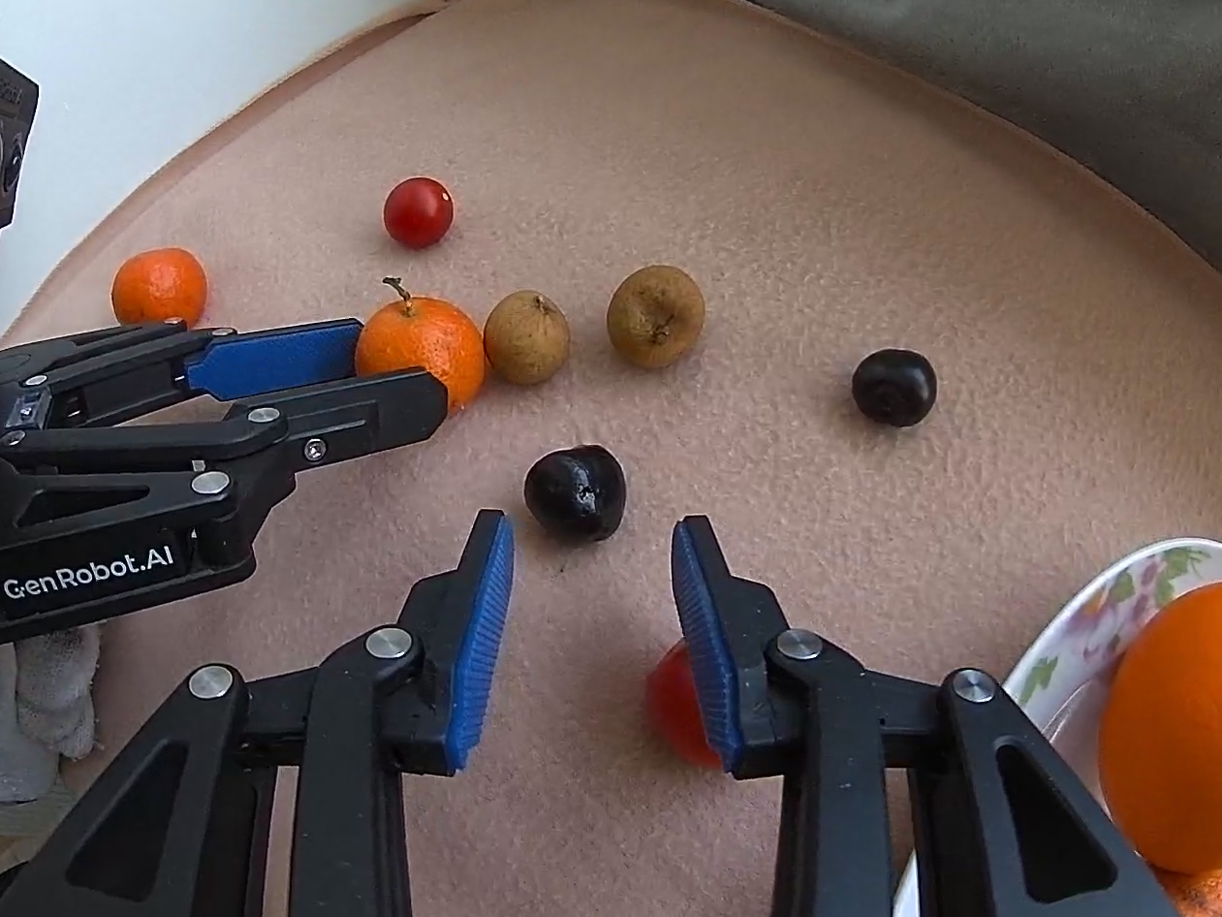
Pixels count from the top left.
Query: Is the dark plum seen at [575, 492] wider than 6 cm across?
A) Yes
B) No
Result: B) No
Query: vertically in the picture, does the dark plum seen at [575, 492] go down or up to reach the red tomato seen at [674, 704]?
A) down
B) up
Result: A) down
